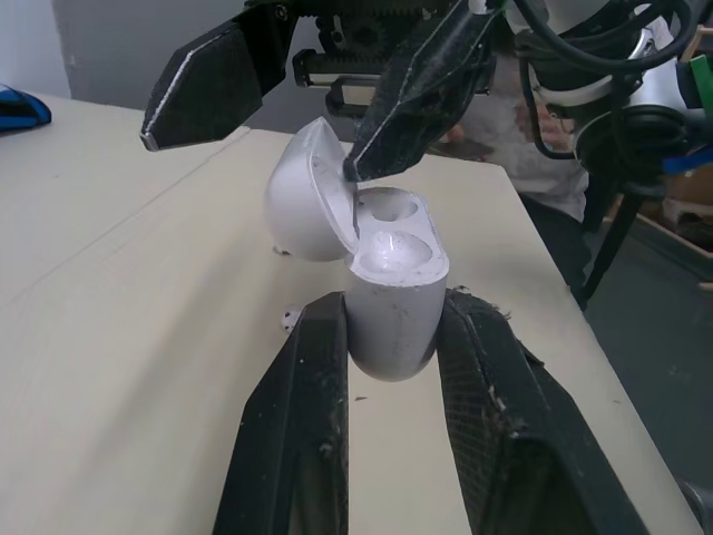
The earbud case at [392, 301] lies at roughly 77mm from the camera.
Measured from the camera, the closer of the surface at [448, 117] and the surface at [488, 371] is the surface at [488, 371].
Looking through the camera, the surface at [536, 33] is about 190mm away.
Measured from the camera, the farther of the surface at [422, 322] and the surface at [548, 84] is the surface at [548, 84].
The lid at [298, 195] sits 85mm from the camera.
